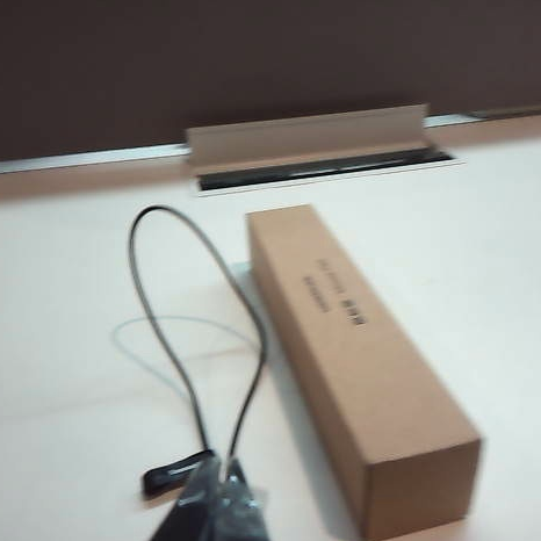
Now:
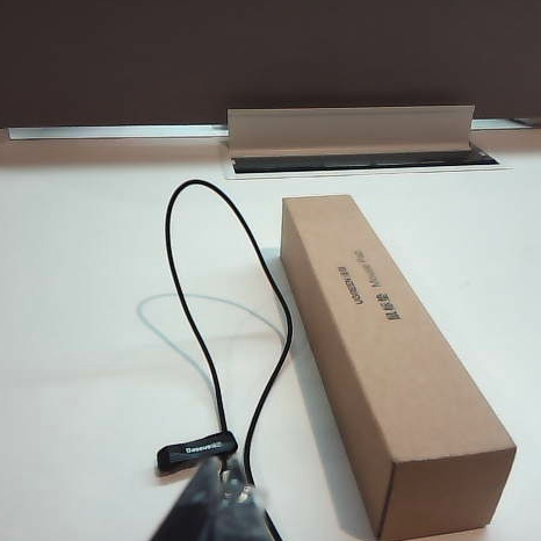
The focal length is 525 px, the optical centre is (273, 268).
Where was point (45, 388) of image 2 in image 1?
[25, 425]
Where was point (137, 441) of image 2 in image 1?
[120, 468]
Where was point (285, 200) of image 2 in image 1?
[248, 215]
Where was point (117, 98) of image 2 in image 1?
[75, 126]
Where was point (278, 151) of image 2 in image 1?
[240, 165]
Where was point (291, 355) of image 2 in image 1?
[268, 368]
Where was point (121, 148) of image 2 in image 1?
[84, 175]
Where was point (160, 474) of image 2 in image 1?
[146, 498]
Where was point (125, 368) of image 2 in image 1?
[104, 397]
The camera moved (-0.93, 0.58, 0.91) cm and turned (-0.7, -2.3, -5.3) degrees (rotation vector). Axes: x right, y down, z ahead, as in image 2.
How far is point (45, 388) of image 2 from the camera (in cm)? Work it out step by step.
In image 1: (25, 425)
Lens distortion: small
Corrected for the turn = (25, 425) rotated by (0.7, 2.3, 5.3) degrees = (38, 393)
Parallax in x = 38 - 45 = -7 px, too small to triangulate
Estimated depth ≈ 36.8 cm
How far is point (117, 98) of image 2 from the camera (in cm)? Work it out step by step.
In image 1: (75, 126)
Lens distortion: small
Corrected for the turn = (75, 126) rotated by (0.7, 2.3, 5.3) degrees = (112, 105)
Parallax in y = 105 - 98 = 7 px, too small to triangulate
Estimated depth ≈ 72.0 cm
